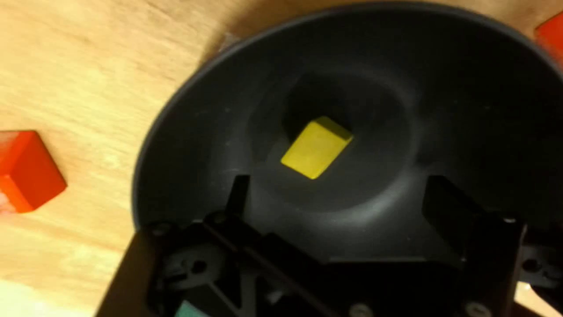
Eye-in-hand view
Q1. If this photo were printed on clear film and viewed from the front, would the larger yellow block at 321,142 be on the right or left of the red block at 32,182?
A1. right

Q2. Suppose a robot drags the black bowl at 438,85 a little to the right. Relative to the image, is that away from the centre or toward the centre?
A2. away from the centre

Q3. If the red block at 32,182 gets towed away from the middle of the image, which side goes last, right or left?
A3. right

